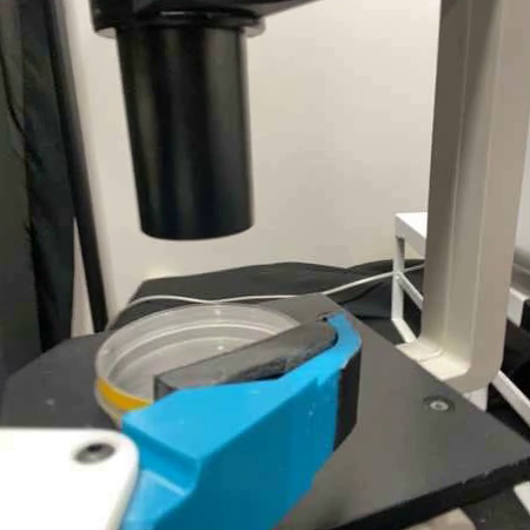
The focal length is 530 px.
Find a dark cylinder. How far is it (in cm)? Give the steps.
Location: (185, 75)
Opposite edges: (179, 26), (192, 238)
Size in the image = √((192 - 179)² + (238 - 26)²) = 212 px
Physical size ≈ 6.8 cm
Depth = focal length × physical size / size in the image = 530 × 6.8 / 212 = 17.0 cm
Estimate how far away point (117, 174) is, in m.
0.92
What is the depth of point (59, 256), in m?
0.90
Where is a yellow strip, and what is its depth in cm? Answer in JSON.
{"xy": [125, 402], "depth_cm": 19.7}
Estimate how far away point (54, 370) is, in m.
0.26
